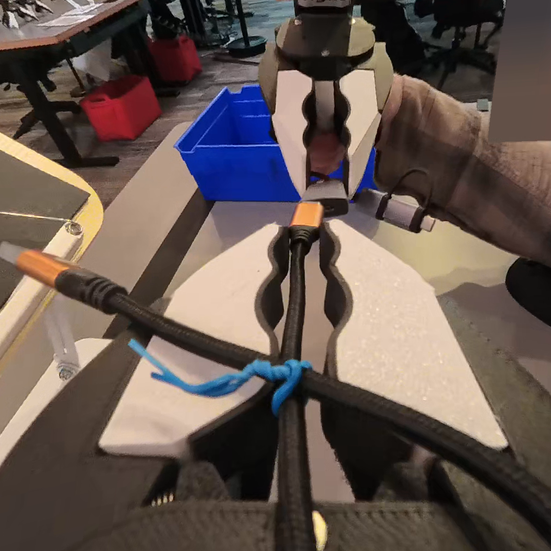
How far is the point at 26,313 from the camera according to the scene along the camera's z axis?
10.62 inches

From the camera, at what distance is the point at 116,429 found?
68 mm

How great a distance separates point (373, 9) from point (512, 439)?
6.430ft

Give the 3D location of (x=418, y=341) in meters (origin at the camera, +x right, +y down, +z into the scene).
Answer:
(0.030, 0.014, 0.080)

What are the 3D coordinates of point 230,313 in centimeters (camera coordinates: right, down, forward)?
(-0.9, 0.8, 9.0)

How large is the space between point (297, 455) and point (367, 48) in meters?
0.286

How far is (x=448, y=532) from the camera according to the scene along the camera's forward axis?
0.160 ft

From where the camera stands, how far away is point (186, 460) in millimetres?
64

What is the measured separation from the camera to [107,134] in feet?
8.824

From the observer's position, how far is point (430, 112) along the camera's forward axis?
0.335m

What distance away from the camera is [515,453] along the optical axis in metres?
0.060

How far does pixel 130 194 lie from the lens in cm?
69.7

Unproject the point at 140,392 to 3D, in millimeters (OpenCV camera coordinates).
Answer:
(-24, 21, 74)

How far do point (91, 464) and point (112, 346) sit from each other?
0.99 inches

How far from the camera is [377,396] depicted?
69 mm
